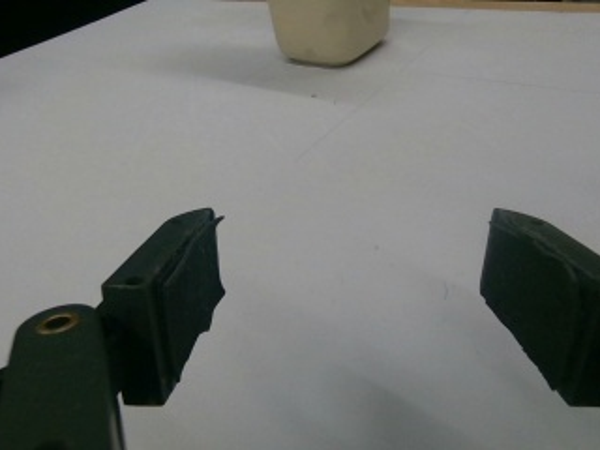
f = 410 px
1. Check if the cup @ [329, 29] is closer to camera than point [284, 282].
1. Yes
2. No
2. No
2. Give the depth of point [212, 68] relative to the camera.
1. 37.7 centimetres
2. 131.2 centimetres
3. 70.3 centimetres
1. 37.7 centimetres
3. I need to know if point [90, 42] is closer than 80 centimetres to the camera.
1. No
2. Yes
2. Yes
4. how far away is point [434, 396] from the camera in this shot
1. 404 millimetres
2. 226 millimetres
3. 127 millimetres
3. 127 millimetres
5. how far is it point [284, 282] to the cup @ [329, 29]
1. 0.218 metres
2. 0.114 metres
1. 0.218 metres
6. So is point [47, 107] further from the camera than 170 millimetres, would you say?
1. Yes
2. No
1. Yes
